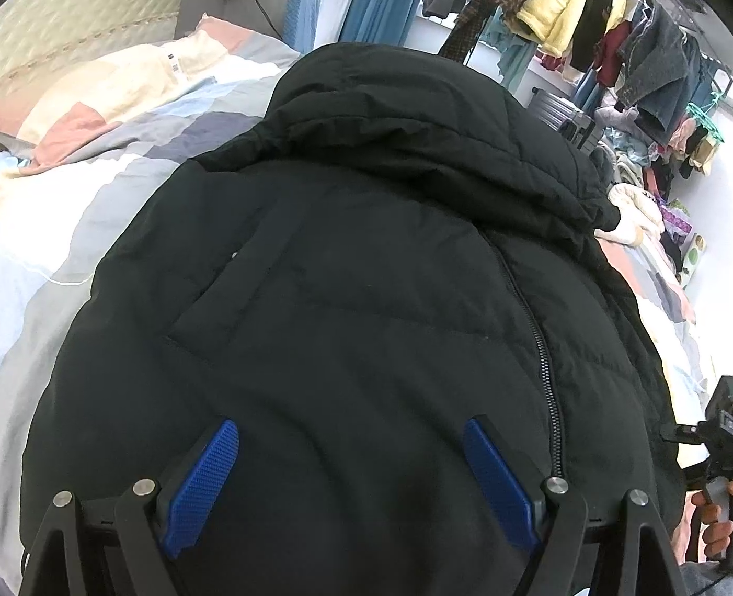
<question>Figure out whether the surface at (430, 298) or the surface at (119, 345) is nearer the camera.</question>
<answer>The surface at (119, 345)</answer>
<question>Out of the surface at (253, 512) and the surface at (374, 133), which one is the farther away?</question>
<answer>The surface at (374, 133)</answer>
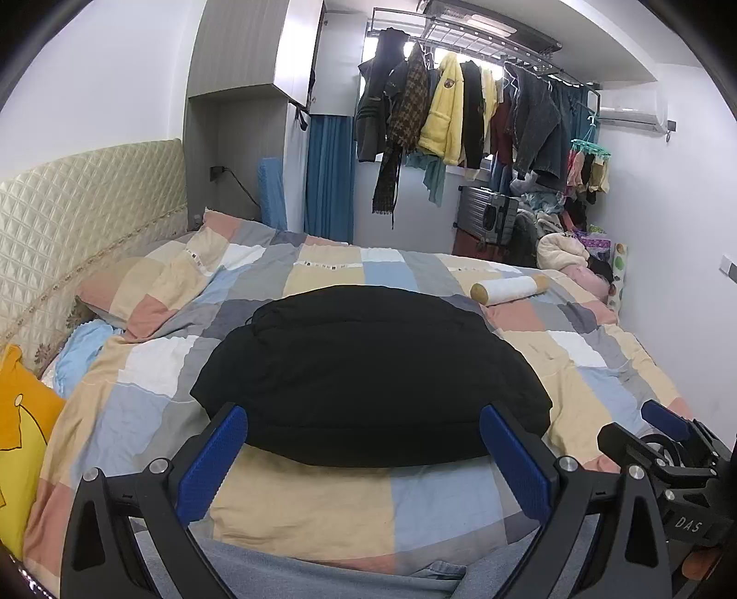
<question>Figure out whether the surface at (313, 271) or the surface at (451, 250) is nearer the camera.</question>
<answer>The surface at (313, 271)</answer>
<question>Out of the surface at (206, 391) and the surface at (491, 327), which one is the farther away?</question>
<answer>The surface at (491, 327)</answer>
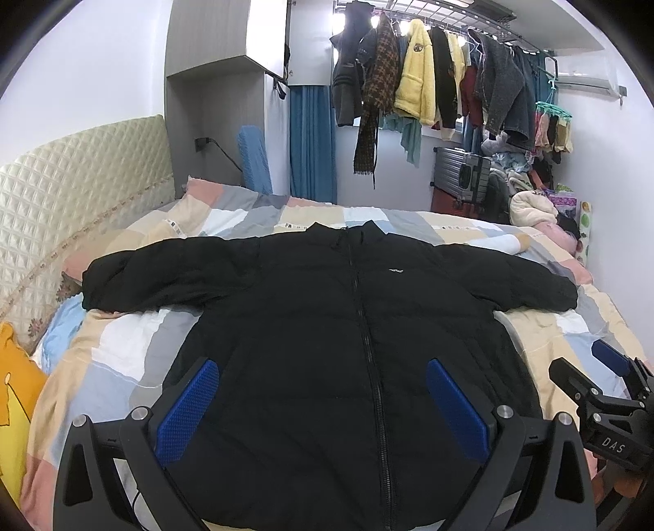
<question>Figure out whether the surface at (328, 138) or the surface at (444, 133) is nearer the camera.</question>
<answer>The surface at (444, 133)</answer>
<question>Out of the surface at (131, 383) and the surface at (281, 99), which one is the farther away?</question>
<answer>The surface at (281, 99)</answer>
